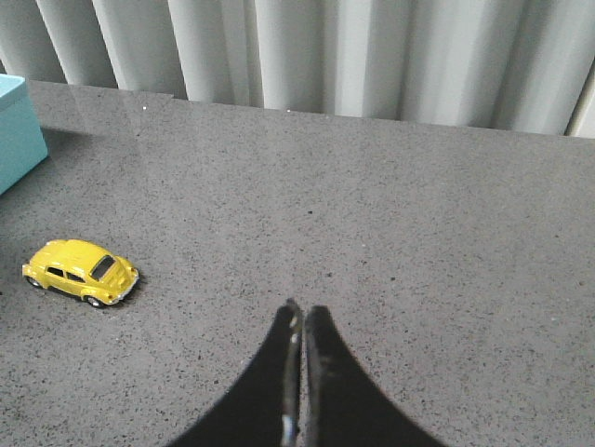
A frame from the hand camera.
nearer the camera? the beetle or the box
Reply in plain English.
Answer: Comparing how far the beetle and the box are from the camera, the nearer is the beetle.
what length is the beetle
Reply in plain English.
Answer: Along its longest axis, the beetle measures 9.8 cm.
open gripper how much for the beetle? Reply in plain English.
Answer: In reality, the beetle is 5.0 cm wide.
